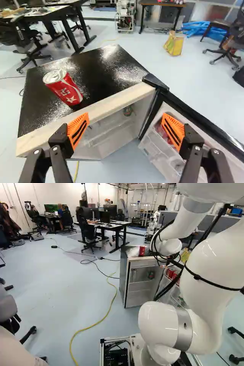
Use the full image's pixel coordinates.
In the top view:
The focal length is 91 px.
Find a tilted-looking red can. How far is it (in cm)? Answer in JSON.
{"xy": [65, 89], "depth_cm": 25.6}
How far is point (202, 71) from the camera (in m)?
1.595
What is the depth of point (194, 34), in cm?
248.1
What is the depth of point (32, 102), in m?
0.307
